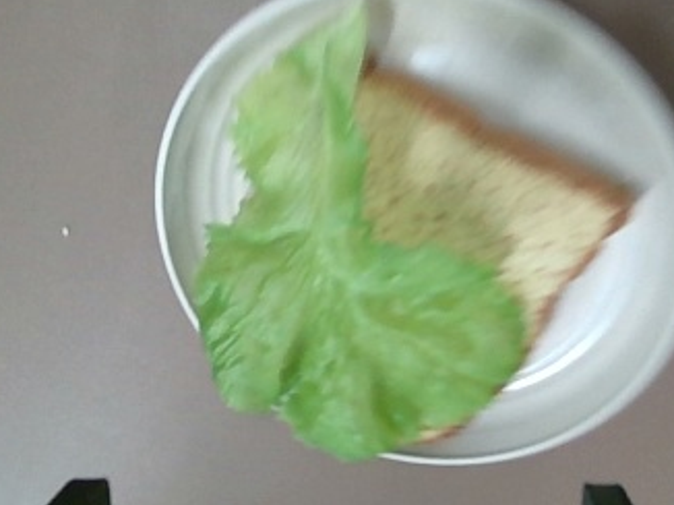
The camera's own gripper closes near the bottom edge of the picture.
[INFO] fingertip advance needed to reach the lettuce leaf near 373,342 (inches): 5
